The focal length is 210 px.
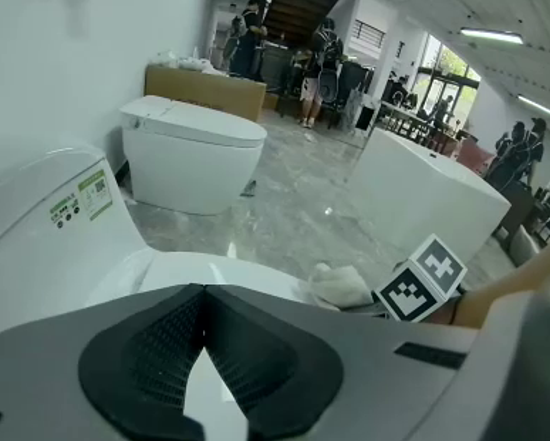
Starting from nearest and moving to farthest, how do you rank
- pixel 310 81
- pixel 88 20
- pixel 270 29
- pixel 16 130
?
1. pixel 16 130
2. pixel 88 20
3. pixel 310 81
4. pixel 270 29

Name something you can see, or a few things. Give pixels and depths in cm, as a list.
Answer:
- lid [189,272]: 34.7 cm

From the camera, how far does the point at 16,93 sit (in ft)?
0.666

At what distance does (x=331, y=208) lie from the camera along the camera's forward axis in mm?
1657

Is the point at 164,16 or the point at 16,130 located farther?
the point at 164,16

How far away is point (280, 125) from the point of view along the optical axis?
3.124 metres

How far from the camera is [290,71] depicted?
358.8 centimetres

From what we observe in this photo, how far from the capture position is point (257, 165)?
181.0 cm

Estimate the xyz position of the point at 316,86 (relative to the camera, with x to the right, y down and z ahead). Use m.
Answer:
(0.807, -2.160, 3.245)

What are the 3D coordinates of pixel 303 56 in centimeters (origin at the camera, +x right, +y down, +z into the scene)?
(74.9, -305.2, 350.4)

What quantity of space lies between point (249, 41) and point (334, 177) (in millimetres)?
3296

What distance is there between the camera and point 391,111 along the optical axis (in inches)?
182.58

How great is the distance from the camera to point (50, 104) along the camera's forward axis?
1.105 feet

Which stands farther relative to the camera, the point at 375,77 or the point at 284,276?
the point at 375,77

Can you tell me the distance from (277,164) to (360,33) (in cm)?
475.7

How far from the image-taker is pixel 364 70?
152.14 inches

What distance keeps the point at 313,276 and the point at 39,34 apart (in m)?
0.865

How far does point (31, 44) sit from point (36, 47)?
1.8cm
